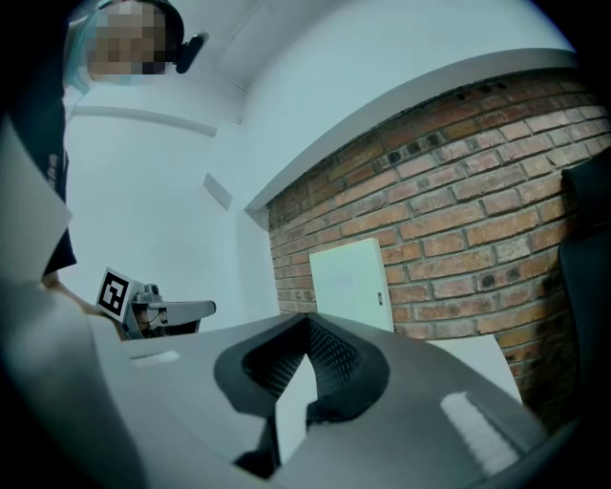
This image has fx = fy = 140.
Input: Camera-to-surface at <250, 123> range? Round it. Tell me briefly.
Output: Roughly 80 cm.
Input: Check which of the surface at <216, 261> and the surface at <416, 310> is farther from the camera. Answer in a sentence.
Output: The surface at <216, 261> lies farther out.
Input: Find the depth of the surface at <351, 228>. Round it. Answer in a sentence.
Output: The surface at <351, 228> sits about 49 cm away.
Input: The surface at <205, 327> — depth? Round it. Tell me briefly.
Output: Approximately 59 cm.
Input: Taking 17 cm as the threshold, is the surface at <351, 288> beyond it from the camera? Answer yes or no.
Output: yes
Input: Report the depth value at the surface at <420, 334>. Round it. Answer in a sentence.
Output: The depth is 31 cm.
